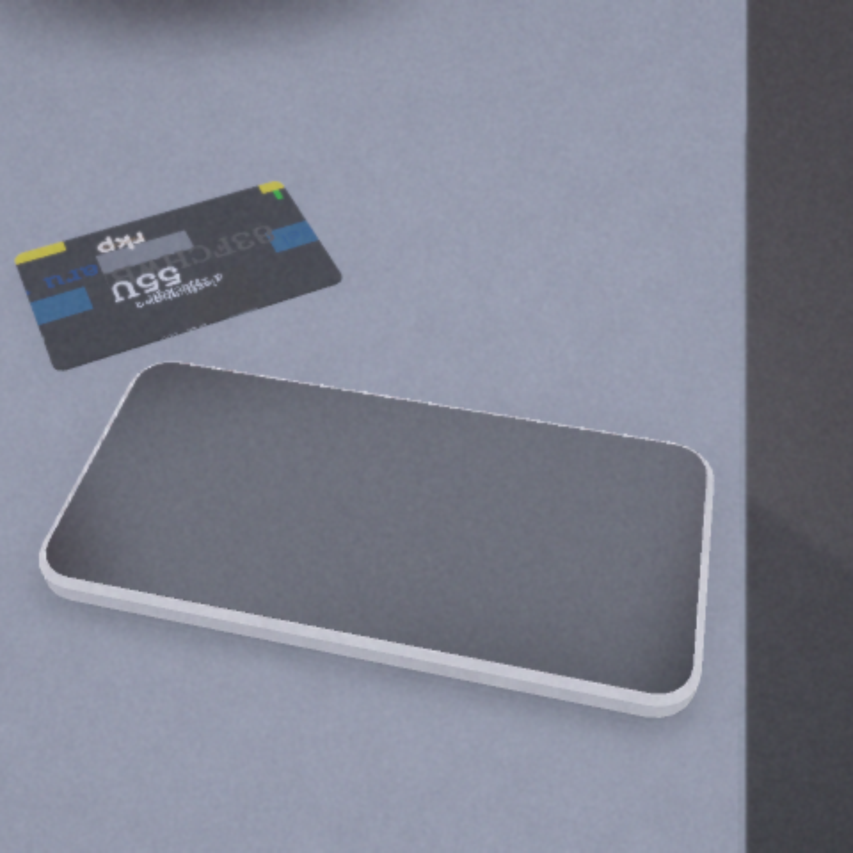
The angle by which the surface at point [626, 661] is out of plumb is 90 deg.
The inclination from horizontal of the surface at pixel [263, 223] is 0 deg.
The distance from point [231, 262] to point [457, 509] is 12 centimeters.
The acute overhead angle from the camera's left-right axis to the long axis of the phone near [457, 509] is 12 deg.
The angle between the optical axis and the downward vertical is 41 deg.
